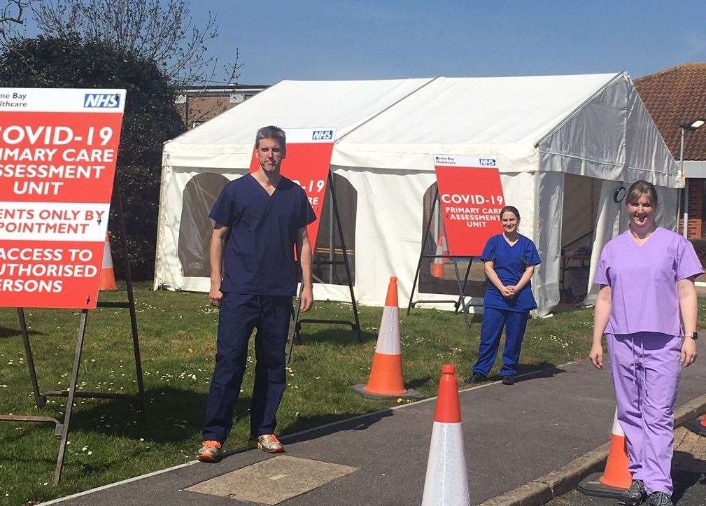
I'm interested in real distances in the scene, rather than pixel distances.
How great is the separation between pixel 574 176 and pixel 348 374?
9.47 m

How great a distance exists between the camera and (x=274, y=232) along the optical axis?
278 inches

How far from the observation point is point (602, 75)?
1917cm

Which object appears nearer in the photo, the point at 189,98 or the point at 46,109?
the point at 46,109

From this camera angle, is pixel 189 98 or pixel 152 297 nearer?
pixel 152 297

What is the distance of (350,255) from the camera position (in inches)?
829

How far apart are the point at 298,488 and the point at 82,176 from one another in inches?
93.2

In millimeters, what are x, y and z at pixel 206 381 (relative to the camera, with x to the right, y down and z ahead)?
(-1287, 1134, 9656)

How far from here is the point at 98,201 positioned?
22.5 ft

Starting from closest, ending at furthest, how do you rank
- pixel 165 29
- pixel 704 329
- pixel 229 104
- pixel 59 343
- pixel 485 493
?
pixel 485 493 → pixel 59 343 → pixel 704 329 → pixel 165 29 → pixel 229 104

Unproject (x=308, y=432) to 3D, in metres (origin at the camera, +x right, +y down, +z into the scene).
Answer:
(-0.32, 1.28, 7.80)

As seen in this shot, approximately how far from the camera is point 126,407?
8.27 meters

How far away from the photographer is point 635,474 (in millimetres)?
6301

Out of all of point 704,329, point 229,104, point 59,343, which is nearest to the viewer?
point 59,343

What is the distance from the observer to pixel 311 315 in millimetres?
15357

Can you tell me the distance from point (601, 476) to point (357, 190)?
462 inches

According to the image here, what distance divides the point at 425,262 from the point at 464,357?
7798 mm

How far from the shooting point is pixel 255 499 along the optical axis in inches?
237

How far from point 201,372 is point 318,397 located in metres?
1.44

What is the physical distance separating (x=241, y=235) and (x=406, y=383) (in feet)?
11.6

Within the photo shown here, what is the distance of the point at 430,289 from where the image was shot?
18.6 metres

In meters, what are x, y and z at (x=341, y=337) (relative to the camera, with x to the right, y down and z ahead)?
(-0.14, 1.01, 13.06)

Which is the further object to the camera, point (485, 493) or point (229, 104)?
point (229, 104)
